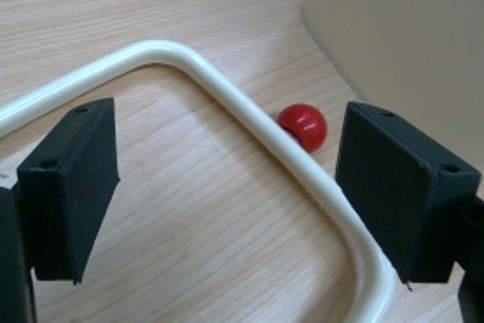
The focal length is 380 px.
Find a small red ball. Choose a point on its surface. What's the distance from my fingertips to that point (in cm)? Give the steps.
Where the fingertips would meet: at (226, 140), depth ≈ 11.4 cm
Small red ball: at (301, 119), depth ≈ 17.8 cm
Forward = object depth - fingertip depth = 17.8 - 11.4 = 6.4 cm
Right of the fingertips ≈ 4.1 cm
Down from the fingertips ≈ -0.6 cm
Distance = √(forward² + right² + down²) = √(6.4² + 4.1² + (-0.6)²) = 7.6 cm
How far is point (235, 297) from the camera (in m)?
0.152
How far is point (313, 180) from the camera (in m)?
0.168
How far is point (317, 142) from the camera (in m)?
0.179
